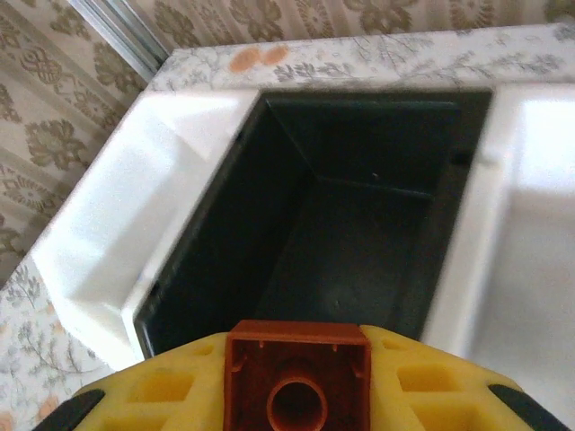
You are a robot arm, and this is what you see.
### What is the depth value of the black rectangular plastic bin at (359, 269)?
About 0.205 m.

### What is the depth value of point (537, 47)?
About 0.228 m.

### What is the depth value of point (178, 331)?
About 0.173 m.

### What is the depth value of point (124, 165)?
About 0.259 m.

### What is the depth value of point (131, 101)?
About 0.522 m.

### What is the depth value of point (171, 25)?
About 0.456 m.

